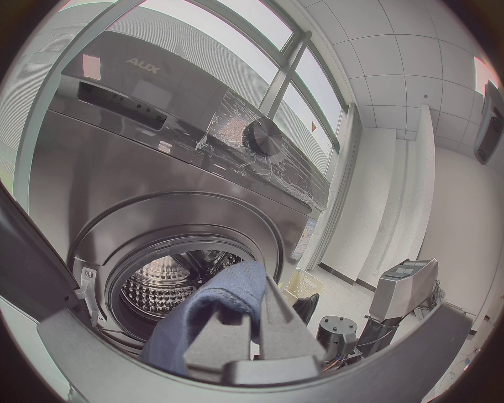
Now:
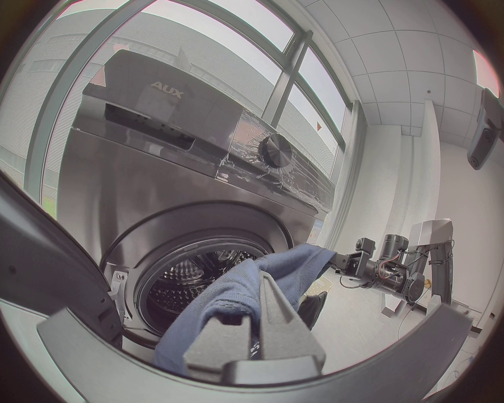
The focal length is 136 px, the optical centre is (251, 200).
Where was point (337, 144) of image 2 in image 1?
[331, 145]
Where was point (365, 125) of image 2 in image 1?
[360, 128]
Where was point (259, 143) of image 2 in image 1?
[245, 127]
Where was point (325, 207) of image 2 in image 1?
[319, 206]
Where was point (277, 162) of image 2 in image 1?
[266, 149]
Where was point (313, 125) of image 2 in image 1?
[308, 125]
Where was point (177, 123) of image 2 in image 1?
[152, 101]
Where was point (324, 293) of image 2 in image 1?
[316, 295]
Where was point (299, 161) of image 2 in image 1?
[291, 152]
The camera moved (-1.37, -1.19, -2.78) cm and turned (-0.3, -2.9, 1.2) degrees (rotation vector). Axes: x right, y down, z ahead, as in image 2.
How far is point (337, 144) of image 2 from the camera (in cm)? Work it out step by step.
Match in image 1: (331, 145)
Lens distortion: too large to triangulate
Depth ~ 182.1 cm
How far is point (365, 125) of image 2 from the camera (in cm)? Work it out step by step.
Match in image 1: (360, 128)
Lens distortion: too large to triangulate
Depth ~ 193.2 cm
